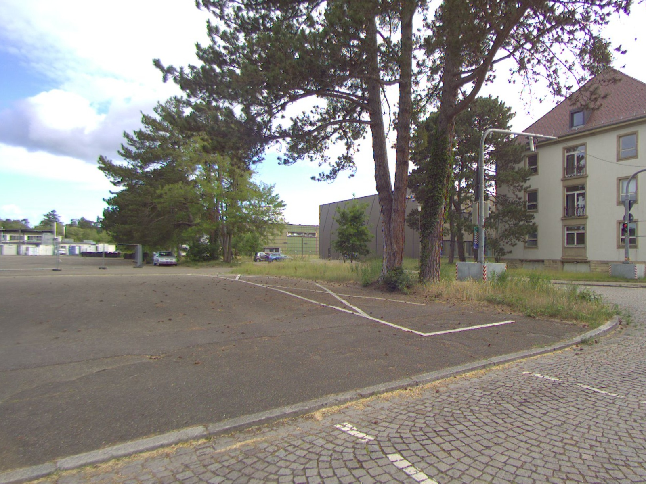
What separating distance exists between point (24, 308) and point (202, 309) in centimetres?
340

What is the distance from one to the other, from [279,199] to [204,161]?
12019mm

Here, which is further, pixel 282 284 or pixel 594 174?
pixel 594 174

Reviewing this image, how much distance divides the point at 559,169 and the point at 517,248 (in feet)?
27.3

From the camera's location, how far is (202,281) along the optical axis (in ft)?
44.9

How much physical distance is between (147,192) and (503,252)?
122 feet

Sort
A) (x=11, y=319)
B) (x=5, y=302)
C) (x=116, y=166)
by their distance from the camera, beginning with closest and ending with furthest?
(x=11, y=319) < (x=5, y=302) < (x=116, y=166)

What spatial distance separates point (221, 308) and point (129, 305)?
1.97 meters

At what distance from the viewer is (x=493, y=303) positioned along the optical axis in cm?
966

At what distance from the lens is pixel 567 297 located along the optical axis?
9327 millimetres

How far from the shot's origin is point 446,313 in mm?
8694

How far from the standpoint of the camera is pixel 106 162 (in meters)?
43.1

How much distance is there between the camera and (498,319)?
7878mm

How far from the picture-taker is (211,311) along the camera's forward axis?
8.56 meters

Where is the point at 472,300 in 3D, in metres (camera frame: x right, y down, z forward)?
(3.92, 1.48, 10.18)

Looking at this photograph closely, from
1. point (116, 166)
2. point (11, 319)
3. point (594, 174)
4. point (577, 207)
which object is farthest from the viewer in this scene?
point (116, 166)

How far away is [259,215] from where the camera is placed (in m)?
41.0

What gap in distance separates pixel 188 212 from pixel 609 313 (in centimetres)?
4664

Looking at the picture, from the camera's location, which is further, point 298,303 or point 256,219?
point 256,219

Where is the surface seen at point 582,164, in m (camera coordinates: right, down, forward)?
(23.04, -6.60, 33.97)

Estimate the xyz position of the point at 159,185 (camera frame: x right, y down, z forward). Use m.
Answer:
(-18.17, -6.07, 45.84)

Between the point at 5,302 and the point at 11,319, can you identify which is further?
the point at 5,302

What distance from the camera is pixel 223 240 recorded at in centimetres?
4238
